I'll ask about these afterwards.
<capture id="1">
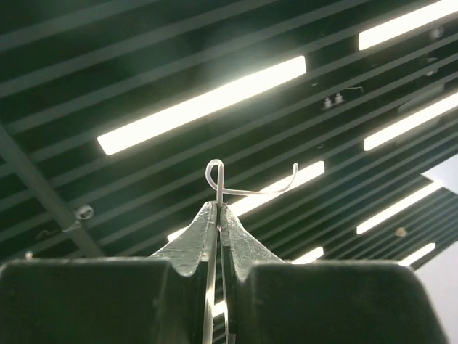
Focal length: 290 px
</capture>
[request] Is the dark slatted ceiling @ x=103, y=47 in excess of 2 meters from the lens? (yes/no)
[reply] no
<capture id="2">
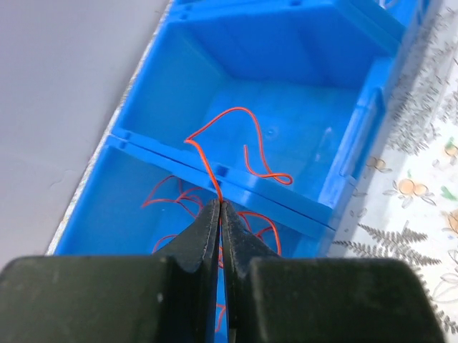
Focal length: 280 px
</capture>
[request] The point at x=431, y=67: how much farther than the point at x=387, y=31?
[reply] approximately 0.04 meters
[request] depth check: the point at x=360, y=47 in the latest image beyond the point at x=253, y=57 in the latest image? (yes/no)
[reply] no
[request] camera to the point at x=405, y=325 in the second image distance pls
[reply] approximately 0.03 meters
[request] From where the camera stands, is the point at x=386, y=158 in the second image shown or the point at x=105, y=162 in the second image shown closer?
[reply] the point at x=386, y=158 in the second image shown
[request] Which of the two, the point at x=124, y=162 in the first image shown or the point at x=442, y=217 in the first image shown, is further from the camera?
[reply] the point at x=442, y=217 in the first image shown
